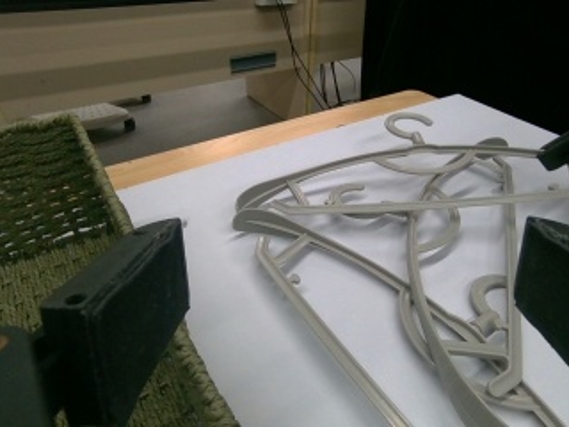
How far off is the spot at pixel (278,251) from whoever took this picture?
approximately 36.5 cm

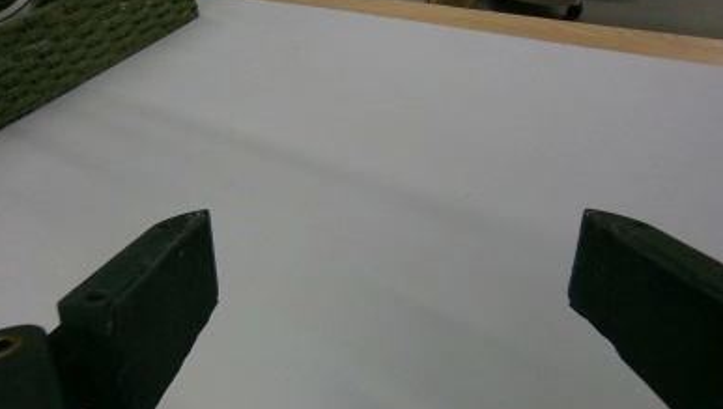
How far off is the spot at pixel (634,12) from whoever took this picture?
approximately 162.2 cm

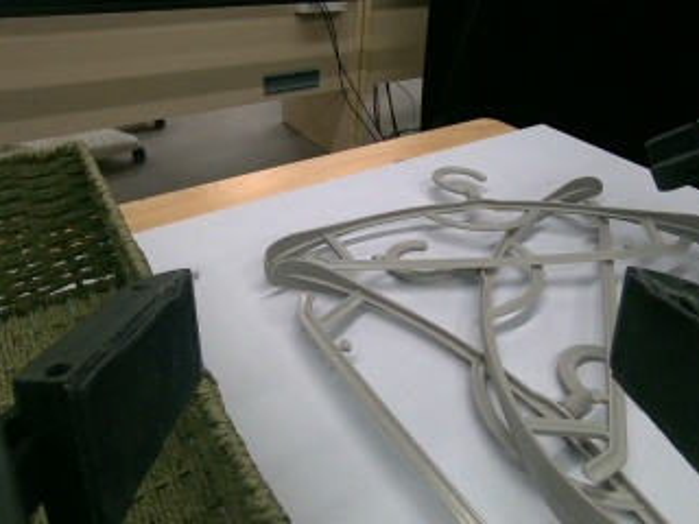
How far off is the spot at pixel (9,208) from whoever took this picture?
approximately 30.9 cm

